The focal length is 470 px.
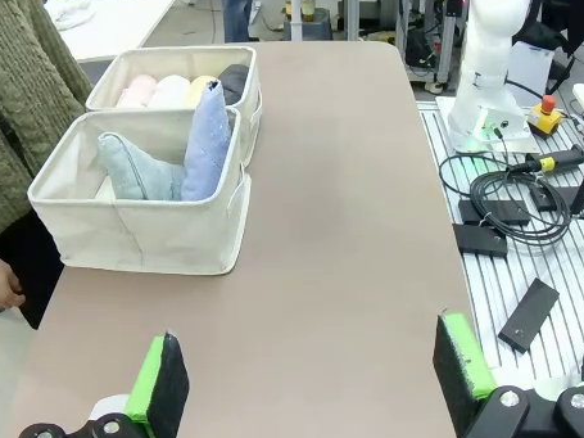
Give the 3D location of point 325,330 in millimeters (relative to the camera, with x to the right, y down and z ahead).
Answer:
(44, 143, 584)

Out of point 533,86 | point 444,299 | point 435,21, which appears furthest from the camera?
point 435,21

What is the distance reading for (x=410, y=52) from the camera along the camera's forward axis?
9.261 feet

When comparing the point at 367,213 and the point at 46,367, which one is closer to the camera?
the point at 46,367

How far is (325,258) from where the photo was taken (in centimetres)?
66.6

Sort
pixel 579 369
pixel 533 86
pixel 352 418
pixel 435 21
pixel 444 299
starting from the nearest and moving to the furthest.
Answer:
pixel 352 418 < pixel 444 299 < pixel 579 369 < pixel 533 86 < pixel 435 21

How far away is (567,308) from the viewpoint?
74.3 cm

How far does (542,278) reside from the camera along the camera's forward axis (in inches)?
31.24

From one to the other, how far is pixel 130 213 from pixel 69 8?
1.28 metres

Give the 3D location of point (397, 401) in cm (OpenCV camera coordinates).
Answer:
(12.6, 21.5, 51.2)

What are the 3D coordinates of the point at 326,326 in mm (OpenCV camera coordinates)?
(45, 139, 588)

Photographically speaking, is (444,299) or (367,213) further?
(367,213)

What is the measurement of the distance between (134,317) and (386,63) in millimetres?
827

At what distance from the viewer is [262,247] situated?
2.239ft

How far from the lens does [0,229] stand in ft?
2.24

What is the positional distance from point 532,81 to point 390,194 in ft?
6.23

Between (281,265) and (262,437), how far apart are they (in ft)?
0.82

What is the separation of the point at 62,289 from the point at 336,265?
0.41m

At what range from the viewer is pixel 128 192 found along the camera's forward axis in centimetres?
61.7

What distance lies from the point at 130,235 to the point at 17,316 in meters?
1.37

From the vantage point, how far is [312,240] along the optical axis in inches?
27.11

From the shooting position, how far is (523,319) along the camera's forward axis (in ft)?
2.38

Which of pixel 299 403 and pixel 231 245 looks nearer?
pixel 299 403
